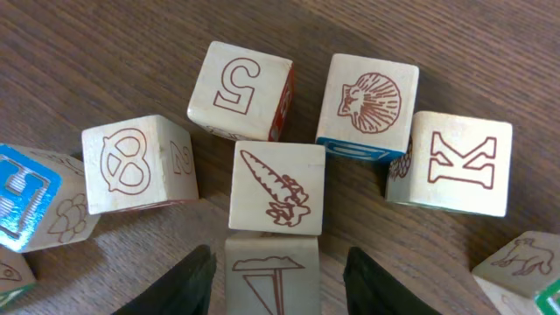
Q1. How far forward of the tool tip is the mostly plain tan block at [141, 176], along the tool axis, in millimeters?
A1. around 13 millimeters

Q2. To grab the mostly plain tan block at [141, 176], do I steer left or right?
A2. left

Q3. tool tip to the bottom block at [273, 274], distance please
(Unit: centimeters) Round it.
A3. around 1 centimeter

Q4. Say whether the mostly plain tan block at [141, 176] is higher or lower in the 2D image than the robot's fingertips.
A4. higher

